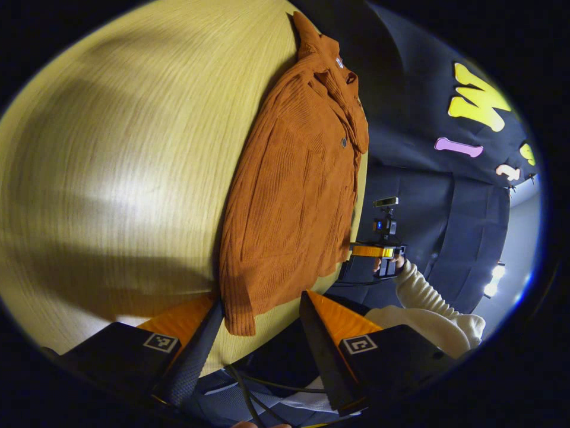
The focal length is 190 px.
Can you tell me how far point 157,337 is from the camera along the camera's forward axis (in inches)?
2.15

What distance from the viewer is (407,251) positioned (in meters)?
1.153

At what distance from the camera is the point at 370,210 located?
1179mm

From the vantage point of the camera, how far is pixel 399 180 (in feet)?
3.468

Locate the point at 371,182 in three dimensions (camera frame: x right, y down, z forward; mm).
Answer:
(563, -233, 1127)

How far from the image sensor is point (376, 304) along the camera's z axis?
1.063 meters

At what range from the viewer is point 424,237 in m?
1.087

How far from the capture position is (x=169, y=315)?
0.085m

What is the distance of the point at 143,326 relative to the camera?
2.49 inches

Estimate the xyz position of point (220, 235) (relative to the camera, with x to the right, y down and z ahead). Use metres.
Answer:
(-0.045, 0.017, 0.127)

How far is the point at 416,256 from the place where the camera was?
112.6 centimetres
